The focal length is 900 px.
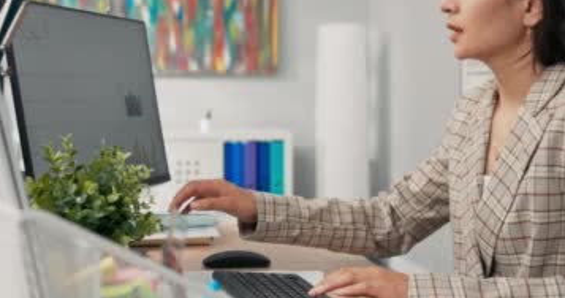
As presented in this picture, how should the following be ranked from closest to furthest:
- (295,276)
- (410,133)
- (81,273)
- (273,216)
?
(81,273)
(295,276)
(273,216)
(410,133)

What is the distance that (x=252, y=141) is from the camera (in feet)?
14.5

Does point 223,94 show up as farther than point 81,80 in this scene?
Yes

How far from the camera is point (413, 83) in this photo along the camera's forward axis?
4259 mm

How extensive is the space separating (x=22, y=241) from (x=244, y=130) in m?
4.07

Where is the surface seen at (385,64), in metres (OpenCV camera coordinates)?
(0.55, -0.45, 4.78)

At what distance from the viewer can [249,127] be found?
4.85 m

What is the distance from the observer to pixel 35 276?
0.48 meters

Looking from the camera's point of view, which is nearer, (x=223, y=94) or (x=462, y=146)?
(x=462, y=146)

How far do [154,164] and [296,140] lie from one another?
10.6 ft

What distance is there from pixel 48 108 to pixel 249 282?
0.39 metres

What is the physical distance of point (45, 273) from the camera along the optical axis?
486 mm

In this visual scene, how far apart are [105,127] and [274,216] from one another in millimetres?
320

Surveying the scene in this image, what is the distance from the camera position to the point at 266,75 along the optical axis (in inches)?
191

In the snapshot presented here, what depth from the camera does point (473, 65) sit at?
332cm

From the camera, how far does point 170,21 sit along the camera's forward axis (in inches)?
184

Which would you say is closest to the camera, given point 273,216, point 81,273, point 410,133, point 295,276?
point 81,273

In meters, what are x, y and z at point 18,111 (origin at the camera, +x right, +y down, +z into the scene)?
(-0.35, -0.05, 1.23)

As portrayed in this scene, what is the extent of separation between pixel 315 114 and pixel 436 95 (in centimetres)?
108

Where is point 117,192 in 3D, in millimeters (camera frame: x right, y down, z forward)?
(-166, 44, 922)

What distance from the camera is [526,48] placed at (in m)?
1.38

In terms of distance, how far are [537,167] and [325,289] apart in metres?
0.35

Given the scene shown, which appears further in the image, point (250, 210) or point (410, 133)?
point (410, 133)
